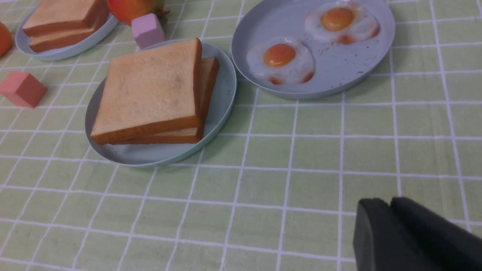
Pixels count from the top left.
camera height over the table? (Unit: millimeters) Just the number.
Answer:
291
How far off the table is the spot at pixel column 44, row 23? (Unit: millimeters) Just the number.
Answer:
38
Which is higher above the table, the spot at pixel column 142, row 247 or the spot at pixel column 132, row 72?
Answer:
spot at pixel column 132, row 72
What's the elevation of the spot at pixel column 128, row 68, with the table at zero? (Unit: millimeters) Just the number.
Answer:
47
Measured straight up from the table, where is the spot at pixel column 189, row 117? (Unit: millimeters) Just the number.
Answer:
44
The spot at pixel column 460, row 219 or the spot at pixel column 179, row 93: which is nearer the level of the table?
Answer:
spot at pixel column 460, row 219
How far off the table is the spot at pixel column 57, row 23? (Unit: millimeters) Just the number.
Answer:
36
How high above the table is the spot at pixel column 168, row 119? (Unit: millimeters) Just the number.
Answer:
45
